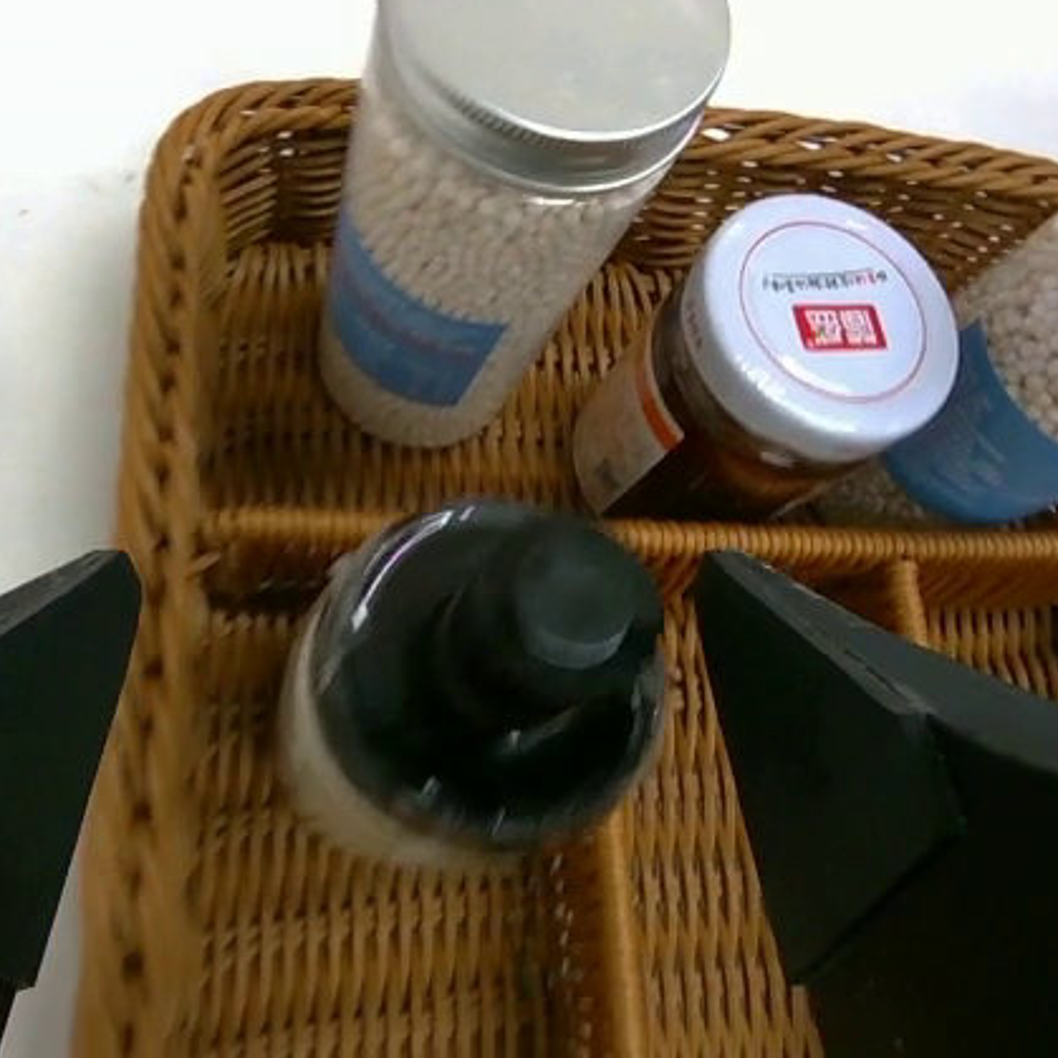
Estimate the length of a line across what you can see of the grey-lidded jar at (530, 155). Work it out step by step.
Real span ≈ 5.6 cm
Edge pixels: (357, 123), (657, 179)
Span in the image = sqrt((657 - 357)^2 + (179 - 123)^2) = 305 px
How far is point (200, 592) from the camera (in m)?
0.226
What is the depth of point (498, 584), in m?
0.131
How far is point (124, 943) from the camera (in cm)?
18.4
